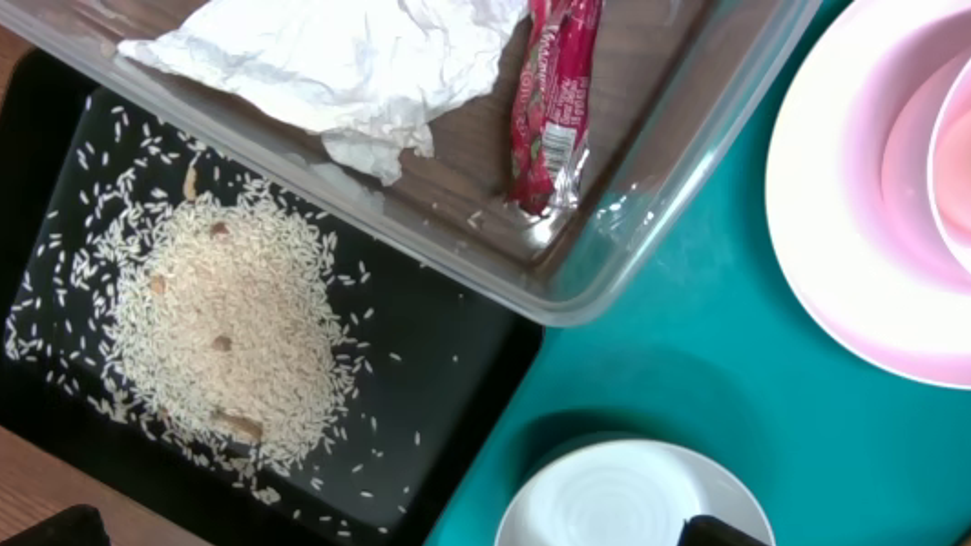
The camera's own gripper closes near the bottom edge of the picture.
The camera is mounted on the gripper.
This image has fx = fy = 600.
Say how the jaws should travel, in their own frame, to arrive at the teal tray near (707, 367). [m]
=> right: 0.15 metres, down: 0.07 metres, forward: 0.18 metres
